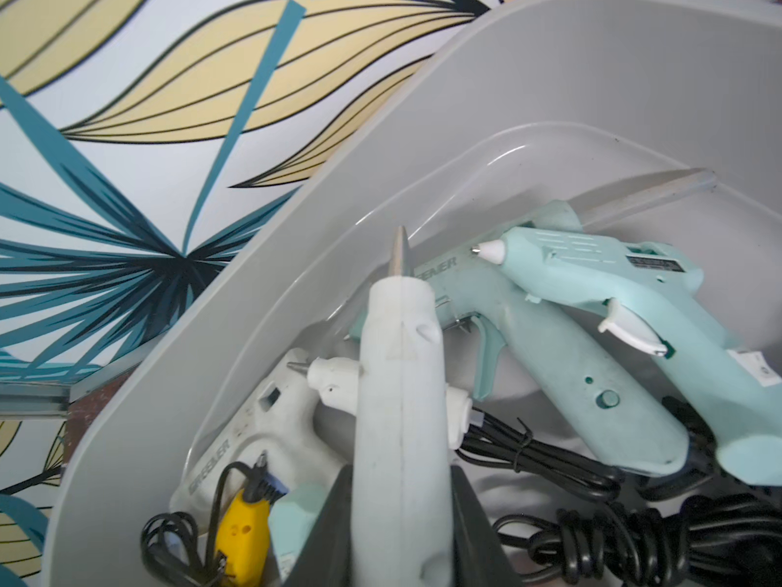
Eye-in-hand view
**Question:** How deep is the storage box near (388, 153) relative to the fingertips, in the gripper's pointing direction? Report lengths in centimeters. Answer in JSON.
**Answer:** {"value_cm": 17.0}

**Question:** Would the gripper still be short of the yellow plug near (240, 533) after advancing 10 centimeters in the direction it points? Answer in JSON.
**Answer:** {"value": false}

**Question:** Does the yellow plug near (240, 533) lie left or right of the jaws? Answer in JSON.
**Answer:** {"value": "left"}

